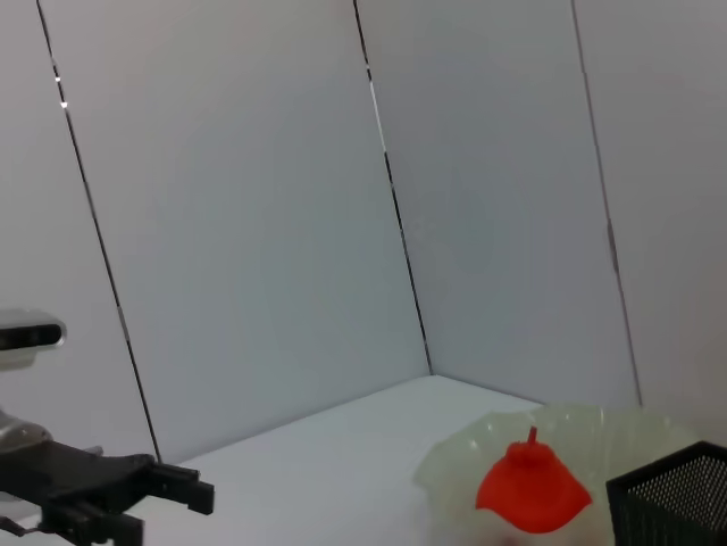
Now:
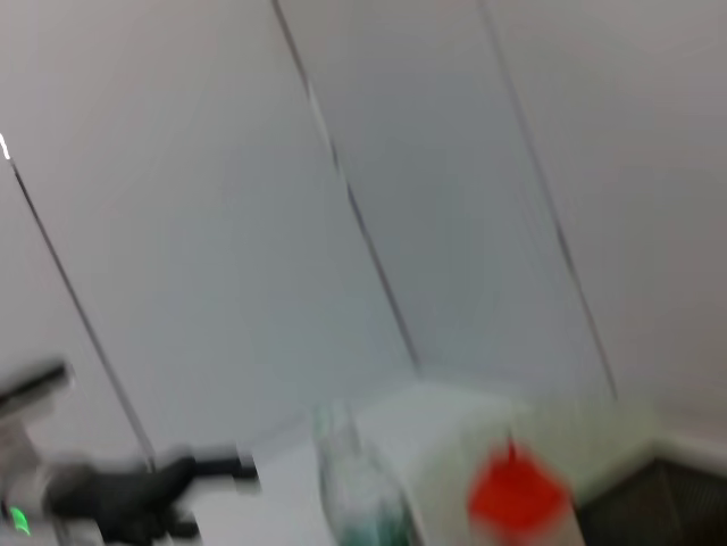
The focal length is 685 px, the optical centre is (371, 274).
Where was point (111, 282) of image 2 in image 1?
[140, 229]
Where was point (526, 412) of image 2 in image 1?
[548, 414]
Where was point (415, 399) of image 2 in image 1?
[426, 400]
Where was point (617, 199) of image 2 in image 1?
[679, 202]
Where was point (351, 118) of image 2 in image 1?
[406, 106]
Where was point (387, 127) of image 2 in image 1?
[443, 117]
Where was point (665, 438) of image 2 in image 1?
hidden
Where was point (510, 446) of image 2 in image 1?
[532, 437]
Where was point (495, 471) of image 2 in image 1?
[513, 459]
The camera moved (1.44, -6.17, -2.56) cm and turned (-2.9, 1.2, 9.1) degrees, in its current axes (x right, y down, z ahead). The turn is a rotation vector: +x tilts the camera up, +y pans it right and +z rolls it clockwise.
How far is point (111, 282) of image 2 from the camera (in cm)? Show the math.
Match in image 1: (140, 229)
Lens distortion: small
Corrected for the turn = (140, 229) rotated by (2.9, -1.2, -9.1) degrees = (116, 232)
Shift in y = 232 - 282 = -50 px
Pixels from centre = 232 - 274 = -42 px
Depth = (focal length * move down - pixels from centre * move ahead) / shift = (685 * (-6.17) - (-42) * (-2.56)) / (-50) = (-4226.45 - 107.52) / (-50) = -4333.97 / (-50) = 86.7 cm
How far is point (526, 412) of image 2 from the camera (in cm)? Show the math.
Match in image 1: (548, 414)
Lens distortion: small
Corrected for the turn = (548, 414) rotated by (2.9, -1.2, -9.1) degrees = (548, 350)
Shift in y = 350 - 412 = -62 px
Pixels from centre = 350 - 274 = 76 px
Depth = (focal length * move down - pixels from centre * move ahead) / shift = (685 * (-6.17) - 76 * (-2.56)) / (-62) = (-4226.45 - (-194.56)) / (-62) = -4031.89 / (-62) = 65.0 cm
